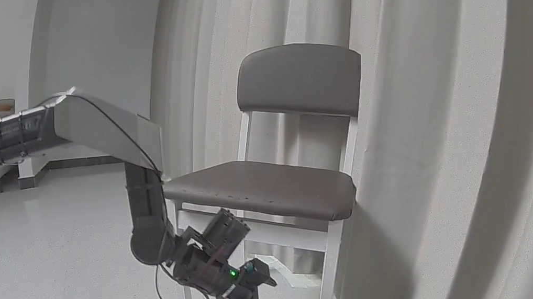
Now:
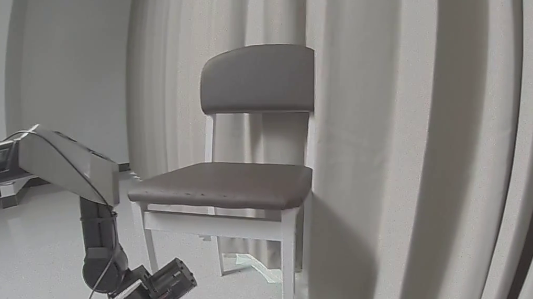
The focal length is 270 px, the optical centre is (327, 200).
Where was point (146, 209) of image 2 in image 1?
[180, 207]
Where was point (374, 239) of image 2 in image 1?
[414, 254]
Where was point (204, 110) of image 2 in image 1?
[241, 107]
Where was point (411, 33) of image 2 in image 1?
[472, 47]
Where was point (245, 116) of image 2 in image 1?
[281, 117]
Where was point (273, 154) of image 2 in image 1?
[308, 158]
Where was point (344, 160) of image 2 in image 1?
[391, 171]
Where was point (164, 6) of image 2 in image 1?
out of view
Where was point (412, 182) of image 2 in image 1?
[465, 200]
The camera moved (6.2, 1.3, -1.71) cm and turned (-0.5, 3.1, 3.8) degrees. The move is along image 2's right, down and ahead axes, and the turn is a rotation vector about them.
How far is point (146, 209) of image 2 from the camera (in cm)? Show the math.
In image 1: (180, 207)
Lens distortion: too large to triangulate
Estimated depth: about 49.7 cm
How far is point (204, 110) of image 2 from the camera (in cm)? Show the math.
In image 1: (241, 107)
Lens distortion: too large to triangulate
Estimated depth: about 77.5 cm
